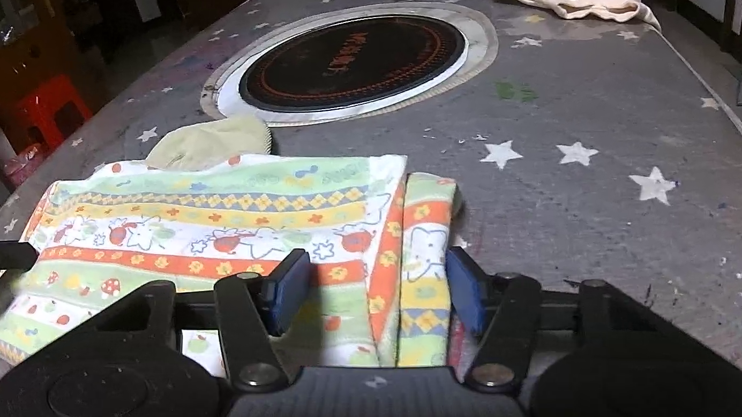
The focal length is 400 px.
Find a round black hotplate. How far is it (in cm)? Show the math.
Location: (362, 60)
Opposite edges: (239, 86), (464, 39)
Size in the image = sqrt((464 - 239)^2 + (86 - 39)^2) = 230 px
Actual size: about 23.6 cm
Depth = focal length * actual size / size in the image = 400 * 23.6 / 230 = 41.0 cm
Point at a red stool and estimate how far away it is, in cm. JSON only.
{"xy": [52, 111], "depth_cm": 144.4}
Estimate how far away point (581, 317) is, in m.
0.07
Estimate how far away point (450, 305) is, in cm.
14.3
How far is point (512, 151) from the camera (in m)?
0.23
